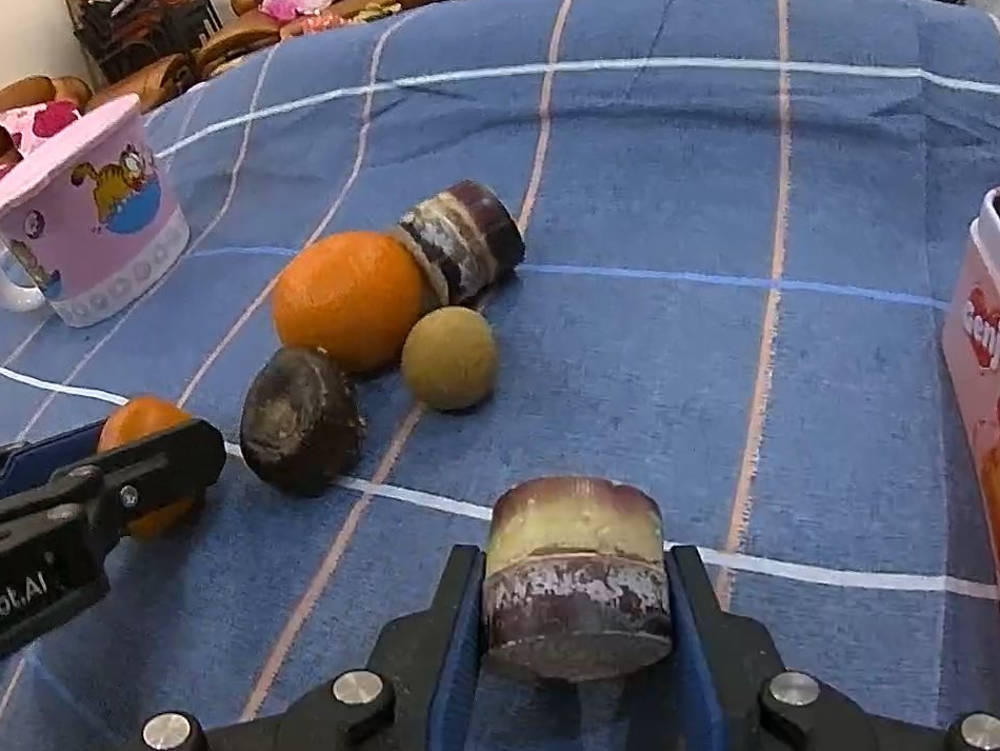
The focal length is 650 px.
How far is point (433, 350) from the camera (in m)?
0.164
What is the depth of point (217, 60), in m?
2.548
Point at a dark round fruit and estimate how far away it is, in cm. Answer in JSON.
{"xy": [300, 426], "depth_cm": 15.1}
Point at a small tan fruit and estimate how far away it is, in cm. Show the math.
Position in the image: (453, 344)
Edges: (450, 307), (450, 410)
Size in pixels = 410 − 307 = 103 px
Real size ≈ 2.7 cm
Distance from the camera = focal length × real size ÷ size in pixels = 650 × 2.7 ÷ 103 = 17.0 cm
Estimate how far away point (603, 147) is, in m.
0.226
